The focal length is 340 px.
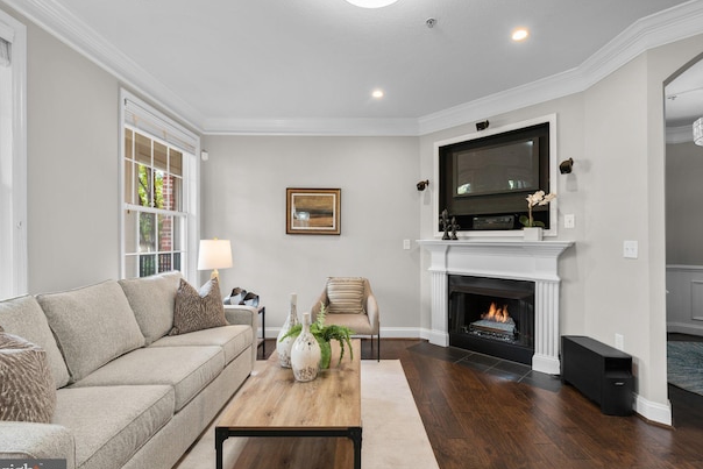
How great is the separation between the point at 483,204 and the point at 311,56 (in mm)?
2302

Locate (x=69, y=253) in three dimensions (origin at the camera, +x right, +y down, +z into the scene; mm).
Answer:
(-1938, 128, 2398)

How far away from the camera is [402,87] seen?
11.0ft

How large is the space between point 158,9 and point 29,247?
5.53 ft

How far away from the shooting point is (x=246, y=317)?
310 centimetres

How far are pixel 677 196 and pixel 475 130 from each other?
2.98 metres

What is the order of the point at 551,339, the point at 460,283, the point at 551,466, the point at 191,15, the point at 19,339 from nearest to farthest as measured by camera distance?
the point at 19,339, the point at 551,466, the point at 191,15, the point at 551,339, the point at 460,283

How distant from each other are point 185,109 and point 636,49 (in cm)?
407

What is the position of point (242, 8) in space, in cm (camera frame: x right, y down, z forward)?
(-70, -145, 222)

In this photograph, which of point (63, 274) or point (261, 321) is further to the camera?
point (261, 321)

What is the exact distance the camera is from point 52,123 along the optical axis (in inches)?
89.9

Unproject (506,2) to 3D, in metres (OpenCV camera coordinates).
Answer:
(0.97, -1.45, 2.13)

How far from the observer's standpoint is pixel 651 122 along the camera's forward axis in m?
2.33

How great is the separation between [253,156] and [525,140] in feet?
10.2

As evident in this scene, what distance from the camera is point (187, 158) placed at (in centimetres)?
411

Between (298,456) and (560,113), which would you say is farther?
(560,113)

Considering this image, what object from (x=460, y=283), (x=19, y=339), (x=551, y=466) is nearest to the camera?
(x=19, y=339)

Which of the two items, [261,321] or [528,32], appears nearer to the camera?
[528,32]

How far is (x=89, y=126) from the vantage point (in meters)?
2.56

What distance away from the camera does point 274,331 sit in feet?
14.0

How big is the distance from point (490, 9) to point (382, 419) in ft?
9.16

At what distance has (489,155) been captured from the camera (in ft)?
12.1

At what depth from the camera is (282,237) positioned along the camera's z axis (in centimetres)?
429
